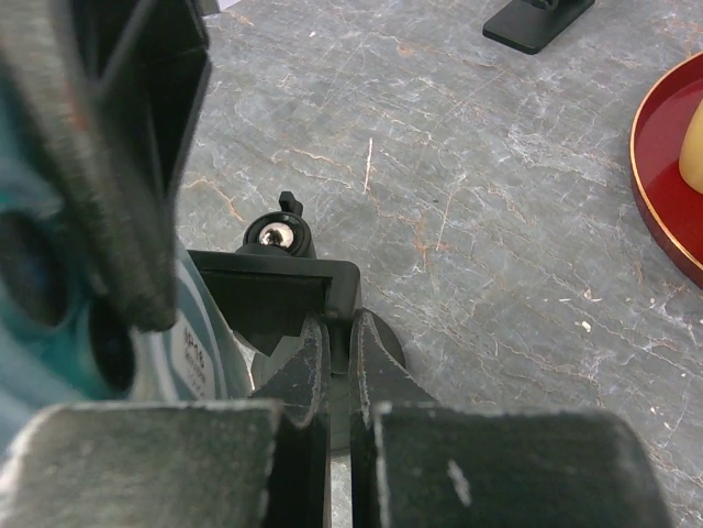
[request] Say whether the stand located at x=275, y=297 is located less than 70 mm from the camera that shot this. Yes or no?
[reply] no
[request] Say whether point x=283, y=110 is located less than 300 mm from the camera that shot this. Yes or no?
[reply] no
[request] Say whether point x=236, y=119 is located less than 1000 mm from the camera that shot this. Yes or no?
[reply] yes
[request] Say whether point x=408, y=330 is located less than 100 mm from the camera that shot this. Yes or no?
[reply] no
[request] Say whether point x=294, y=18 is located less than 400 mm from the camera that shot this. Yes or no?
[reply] no
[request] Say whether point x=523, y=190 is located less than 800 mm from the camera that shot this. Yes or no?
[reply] yes
